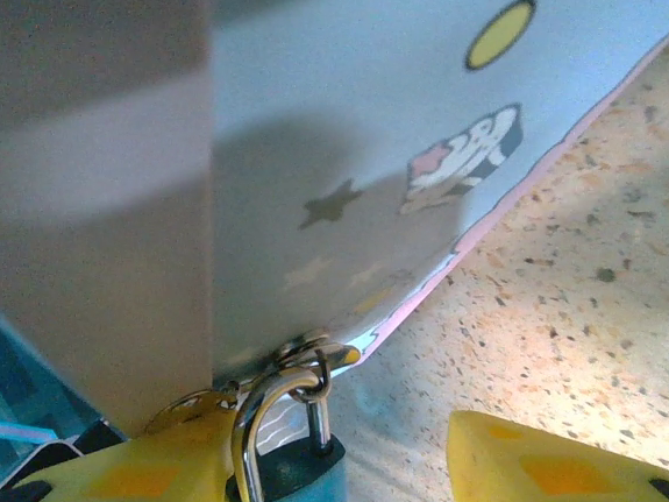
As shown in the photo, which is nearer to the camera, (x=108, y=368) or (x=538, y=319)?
(x=108, y=368)

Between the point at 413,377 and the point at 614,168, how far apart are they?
114 millimetres

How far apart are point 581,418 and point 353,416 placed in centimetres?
15.2

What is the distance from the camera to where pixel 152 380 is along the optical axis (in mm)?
70

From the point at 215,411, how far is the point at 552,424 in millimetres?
92

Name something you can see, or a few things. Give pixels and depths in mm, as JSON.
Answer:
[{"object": "padlock", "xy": [293, 496], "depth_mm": 84}]

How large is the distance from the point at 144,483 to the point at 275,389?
0.028 meters

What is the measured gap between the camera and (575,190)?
8.9 centimetres

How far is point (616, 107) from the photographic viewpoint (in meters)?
0.077

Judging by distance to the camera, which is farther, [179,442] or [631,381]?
[631,381]

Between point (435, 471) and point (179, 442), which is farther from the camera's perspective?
point (435, 471)

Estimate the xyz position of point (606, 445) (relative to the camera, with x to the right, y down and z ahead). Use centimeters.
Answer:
(6.8, 4.8, 11.0)

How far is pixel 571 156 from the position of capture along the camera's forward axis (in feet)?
0.285

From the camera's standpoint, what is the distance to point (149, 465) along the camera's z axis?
0.226ft

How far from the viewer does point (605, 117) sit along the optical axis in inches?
3.10

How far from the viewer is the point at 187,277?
5.8 centimetres

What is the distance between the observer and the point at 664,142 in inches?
2.88

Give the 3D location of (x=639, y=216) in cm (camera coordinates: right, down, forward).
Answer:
(5.5, -0.6, 8.1)
